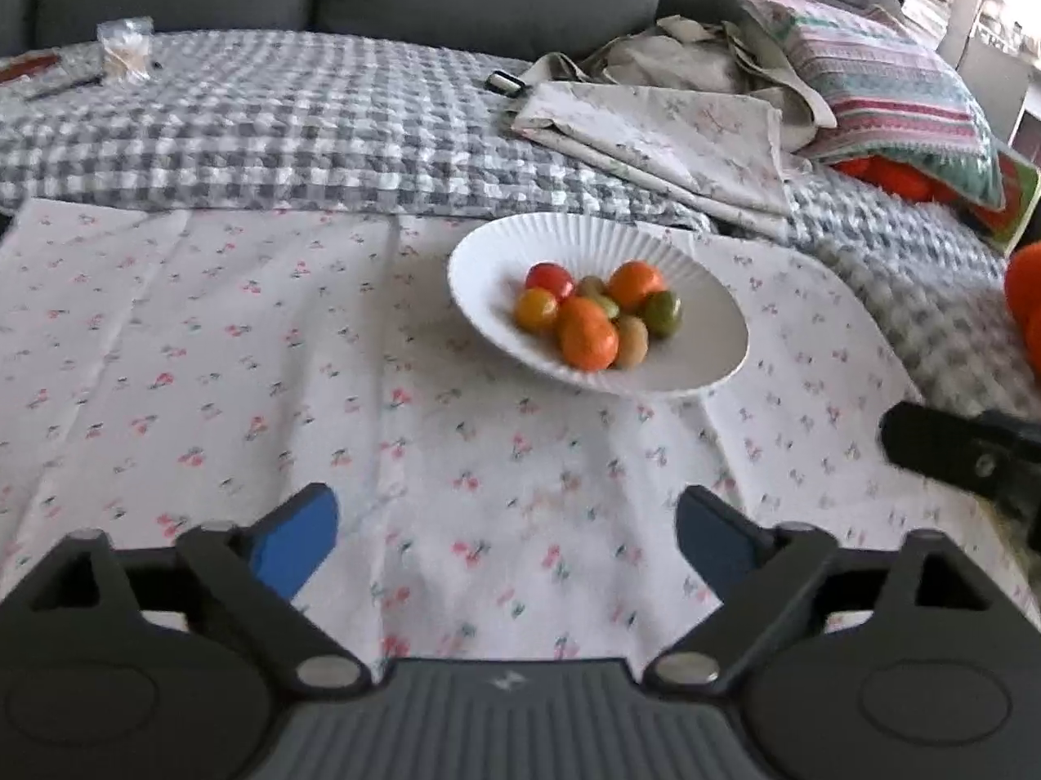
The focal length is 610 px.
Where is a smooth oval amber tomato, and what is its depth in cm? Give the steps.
Location: (635, 282)
Edges: (614, 299), (654, 268)
Size in the image = √((654 − 614)² + (299 − 268)²) = 51 px
Actual size ≈ 3.7 cm
Distance = focal length × actual size ÷ size in the image = 610 × 3.7 ÷ 51 = 44.3 cm
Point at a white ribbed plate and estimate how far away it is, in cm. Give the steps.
Location: (489, 263)
Edges: (448, 267), (748, 341)
Size in the image = √((748 − 448)² + (341 − 267)²) = 309 px
Actual size ≈ 21.1 cm
Distance = focal length × actual size ÷ size in the image = 610 × 21.1 ÷ 309 = 41.7 cm
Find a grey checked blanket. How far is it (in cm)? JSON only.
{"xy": [239, 119], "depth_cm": 50.4}
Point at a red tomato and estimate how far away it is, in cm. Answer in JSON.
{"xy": [544, 274], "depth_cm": 41.7}
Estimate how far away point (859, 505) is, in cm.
33.3
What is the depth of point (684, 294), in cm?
45.3
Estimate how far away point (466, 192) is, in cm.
52.3
